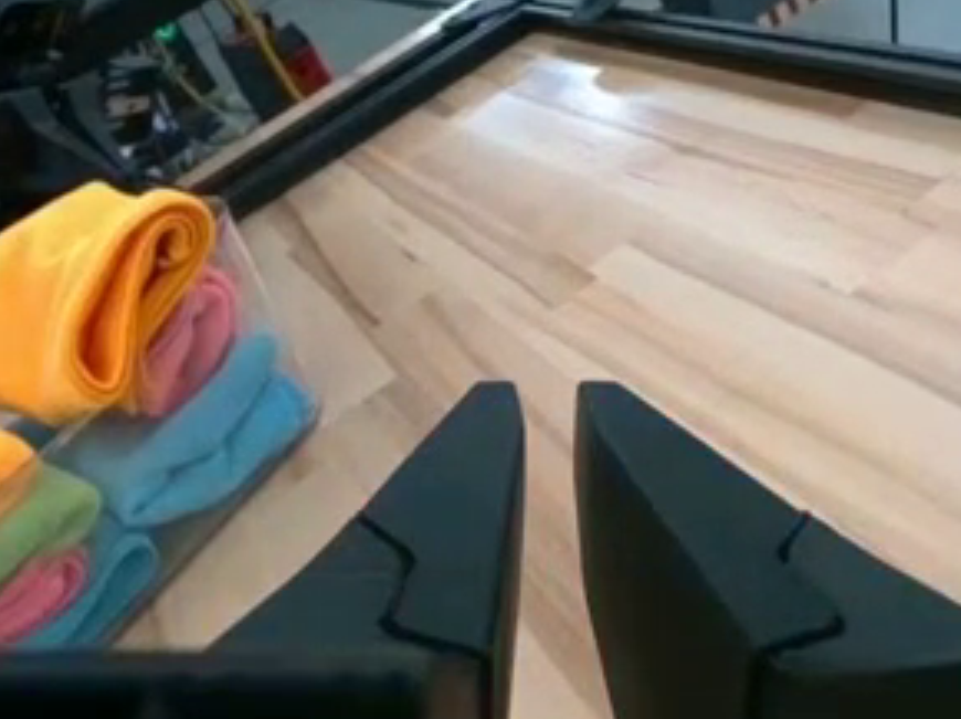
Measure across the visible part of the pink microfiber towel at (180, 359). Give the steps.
Actual span ≈ 6.5 cm
Edges: (142, 411), (234, 289)
Span in pixels = sqrt((234 - 142)^2 + (411 - 289)^2) = 153 px
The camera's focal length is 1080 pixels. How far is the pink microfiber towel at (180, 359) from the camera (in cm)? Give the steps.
Depth = focal length * actual span / span in pixels = 1080 * 6.5 / 153 = 45.9 cm
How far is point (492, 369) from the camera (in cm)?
46.8
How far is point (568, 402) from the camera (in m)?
0.423
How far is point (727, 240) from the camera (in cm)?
46.6
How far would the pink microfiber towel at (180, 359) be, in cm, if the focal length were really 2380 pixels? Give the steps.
Depth = focal length * actual span / span in pixels = 2380 * 6.5 / 153 = 101.1 cm
